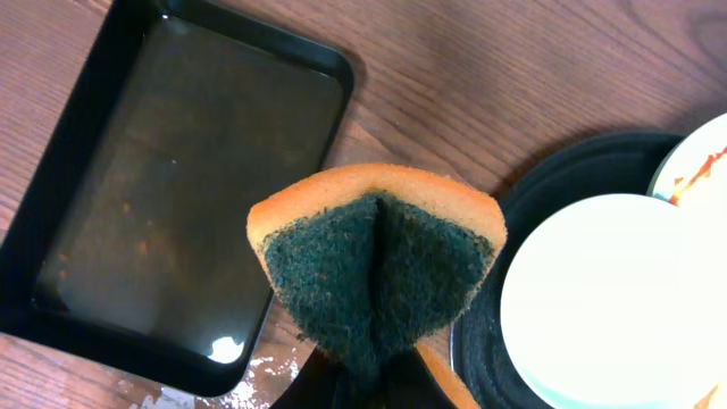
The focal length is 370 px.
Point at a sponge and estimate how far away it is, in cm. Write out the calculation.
Pixel: (377, 238)
Edge pixels: (291, 314), (452, 181)
Size in the image = √((452 − 291)² + (314 − 181)²) = 209 px
Real size ≈ 3.9 cm
Distance = focal length × real size / size in the image = 370 × 3.9 / 209 = 6.9 cm
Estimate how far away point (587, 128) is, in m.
0.338
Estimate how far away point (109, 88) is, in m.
0.287
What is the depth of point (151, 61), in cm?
30.2
